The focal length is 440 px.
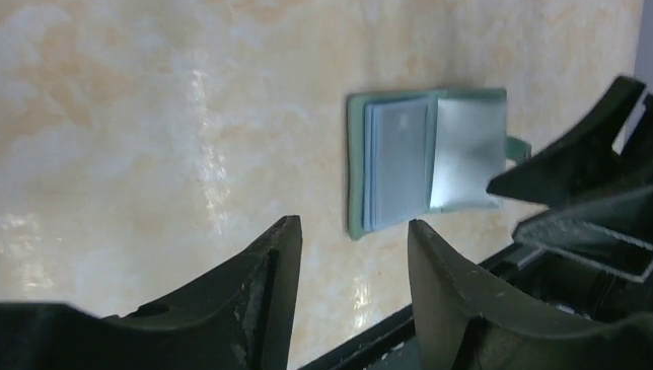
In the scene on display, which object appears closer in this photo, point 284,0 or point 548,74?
point 284,0

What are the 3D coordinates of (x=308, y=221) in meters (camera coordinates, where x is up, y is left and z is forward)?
(-0.024, 0.011, 0.297)

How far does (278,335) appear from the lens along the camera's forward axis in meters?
0.104

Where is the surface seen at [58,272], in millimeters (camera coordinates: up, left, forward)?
(-40, 124, 209)

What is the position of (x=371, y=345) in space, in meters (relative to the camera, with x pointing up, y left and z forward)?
(-0.136, -0.039, 0.373)

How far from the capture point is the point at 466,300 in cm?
8.0

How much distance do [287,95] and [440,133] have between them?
0.466 ft

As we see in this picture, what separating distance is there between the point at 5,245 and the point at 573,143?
1.061ft

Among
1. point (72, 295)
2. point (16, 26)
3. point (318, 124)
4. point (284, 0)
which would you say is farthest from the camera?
point (318, 124)

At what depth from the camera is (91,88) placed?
201mm

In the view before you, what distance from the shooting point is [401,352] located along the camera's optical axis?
0.396 meters

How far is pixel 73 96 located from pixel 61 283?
8.7 centimetres

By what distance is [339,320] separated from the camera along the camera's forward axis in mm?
337

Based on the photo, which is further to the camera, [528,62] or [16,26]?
[528,62]

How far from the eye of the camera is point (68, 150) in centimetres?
20.1

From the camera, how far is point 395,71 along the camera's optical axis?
31.8cm

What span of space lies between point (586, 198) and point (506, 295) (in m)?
0.201

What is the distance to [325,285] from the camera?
1.051 feet

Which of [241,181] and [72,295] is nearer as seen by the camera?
[72,295]

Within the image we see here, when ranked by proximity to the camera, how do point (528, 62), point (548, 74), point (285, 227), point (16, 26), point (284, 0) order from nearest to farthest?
point (285, 227) < point (16, 26) < point (284, 0) < point (528, 62) < point (548, 74)

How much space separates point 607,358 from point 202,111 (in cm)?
22.5

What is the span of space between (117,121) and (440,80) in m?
0.245

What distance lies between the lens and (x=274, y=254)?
0.106 metres
